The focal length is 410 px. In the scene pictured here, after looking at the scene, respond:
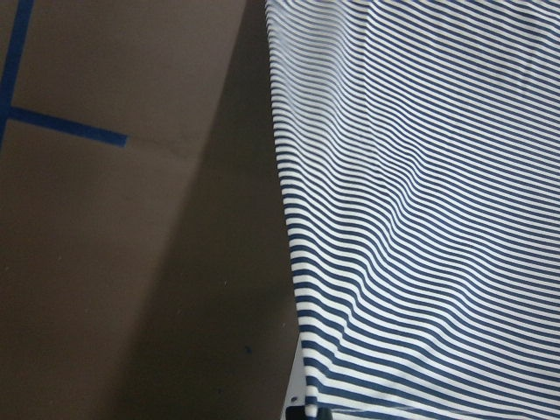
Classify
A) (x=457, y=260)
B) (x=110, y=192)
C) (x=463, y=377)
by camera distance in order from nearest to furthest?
(x=463, y=377) < (x=457, y=260) < (x=110, y=192)

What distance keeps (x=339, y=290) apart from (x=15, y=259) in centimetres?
25.5

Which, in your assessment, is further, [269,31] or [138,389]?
[138,389]

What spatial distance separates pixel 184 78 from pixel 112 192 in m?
0.107

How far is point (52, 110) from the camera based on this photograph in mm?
311

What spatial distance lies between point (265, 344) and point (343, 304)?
14.8 cm

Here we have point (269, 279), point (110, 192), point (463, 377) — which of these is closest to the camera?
point (463, 377)

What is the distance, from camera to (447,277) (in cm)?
28.7

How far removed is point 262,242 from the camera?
0.343m

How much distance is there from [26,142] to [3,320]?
0.141m

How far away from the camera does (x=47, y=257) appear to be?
12.55 inches

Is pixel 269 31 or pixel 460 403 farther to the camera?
pixel 269 31

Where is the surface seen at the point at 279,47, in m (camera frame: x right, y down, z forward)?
(-0.001, -0.123, 0.304)

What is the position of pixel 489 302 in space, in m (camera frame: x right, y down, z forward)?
(0.151, 0.065, 0.293)

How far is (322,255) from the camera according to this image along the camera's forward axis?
230 millimetres

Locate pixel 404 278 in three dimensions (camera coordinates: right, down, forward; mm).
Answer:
(84, 45, 274)

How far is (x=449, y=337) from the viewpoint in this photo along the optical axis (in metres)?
0.267

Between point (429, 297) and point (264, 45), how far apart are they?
0.231 m

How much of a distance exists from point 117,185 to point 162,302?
102 millimetres

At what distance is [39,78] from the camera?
308mm

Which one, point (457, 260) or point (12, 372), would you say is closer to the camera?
point (457, 260)

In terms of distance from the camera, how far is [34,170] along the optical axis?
312 millimetres

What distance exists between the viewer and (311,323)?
20.0 centimetres
